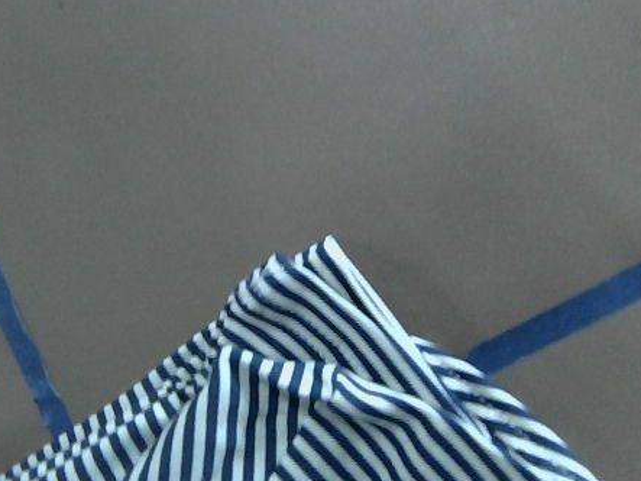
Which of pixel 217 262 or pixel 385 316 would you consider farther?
pixel 217 262

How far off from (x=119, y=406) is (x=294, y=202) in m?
0.089

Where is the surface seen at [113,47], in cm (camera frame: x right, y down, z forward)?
(-7.6, -7.1, 24.2)

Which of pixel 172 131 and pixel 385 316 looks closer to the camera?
pixel 385 316

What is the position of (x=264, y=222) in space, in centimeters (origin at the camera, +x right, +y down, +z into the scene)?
(-1.9, -0.6, 22.8)

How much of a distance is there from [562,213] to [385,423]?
0.084 m

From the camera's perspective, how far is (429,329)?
21.6 centimetres

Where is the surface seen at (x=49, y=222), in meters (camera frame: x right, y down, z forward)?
(-0.100, -0.007, 0.242)

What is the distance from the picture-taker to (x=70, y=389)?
0.236 metres

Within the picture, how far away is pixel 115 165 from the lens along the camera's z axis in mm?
239

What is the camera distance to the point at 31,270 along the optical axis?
243mm

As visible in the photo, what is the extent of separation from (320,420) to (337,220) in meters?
0.065

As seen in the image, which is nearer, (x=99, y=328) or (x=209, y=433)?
(x=209, y=433)

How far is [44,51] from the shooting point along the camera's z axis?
0.811ft

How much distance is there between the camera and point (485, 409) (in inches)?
8.12

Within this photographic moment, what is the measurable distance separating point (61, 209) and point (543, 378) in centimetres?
17.5

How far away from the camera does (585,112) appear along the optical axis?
0.211 metres

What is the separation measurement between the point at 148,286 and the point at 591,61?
16.3cm

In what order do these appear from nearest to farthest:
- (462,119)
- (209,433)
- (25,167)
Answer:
(209,433)
(462,119)
(25,167)

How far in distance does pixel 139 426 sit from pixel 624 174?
16.8 cm

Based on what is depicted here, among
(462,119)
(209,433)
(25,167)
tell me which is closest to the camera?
(209,433)

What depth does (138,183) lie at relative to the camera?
237 millimetres

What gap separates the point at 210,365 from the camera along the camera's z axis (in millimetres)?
205
